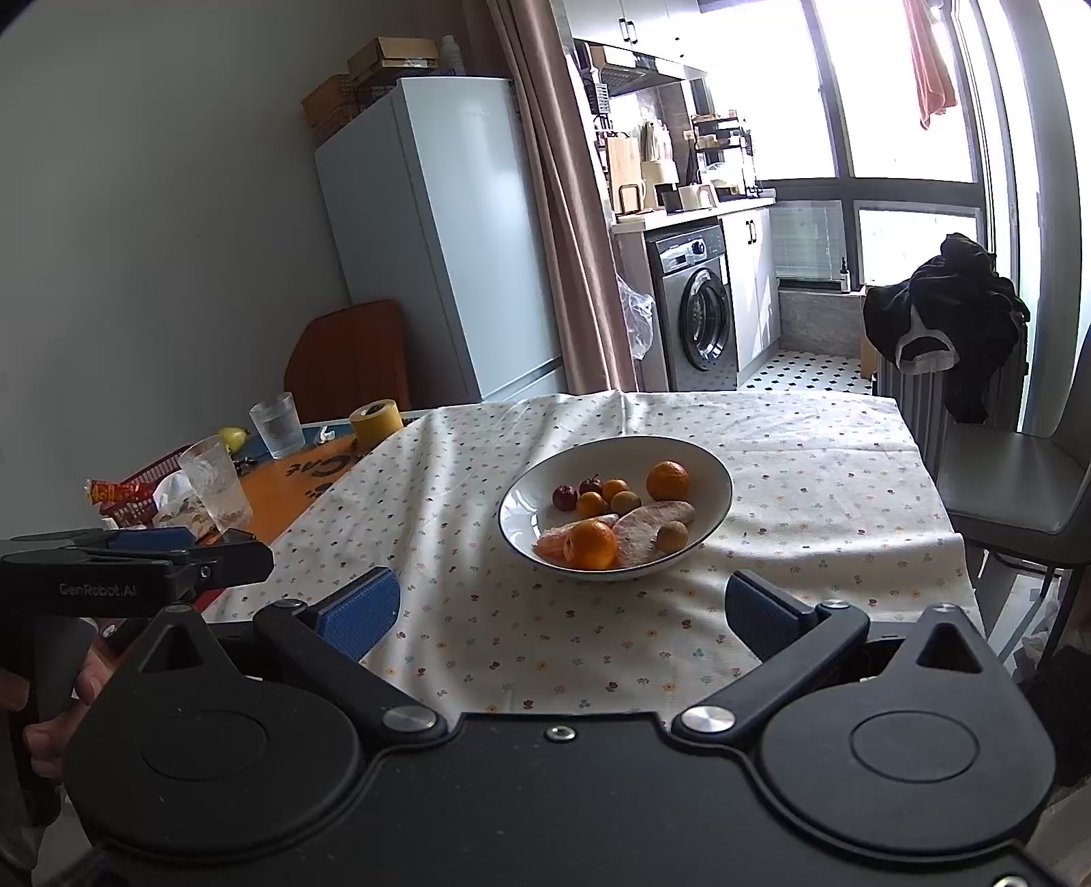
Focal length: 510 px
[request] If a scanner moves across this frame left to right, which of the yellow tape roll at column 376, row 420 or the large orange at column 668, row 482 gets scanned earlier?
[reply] the yellow tape roll
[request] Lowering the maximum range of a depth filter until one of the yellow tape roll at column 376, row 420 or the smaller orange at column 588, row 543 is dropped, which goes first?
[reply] the yellow tape roll
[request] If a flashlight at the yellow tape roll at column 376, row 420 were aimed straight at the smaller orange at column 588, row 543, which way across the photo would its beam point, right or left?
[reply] right
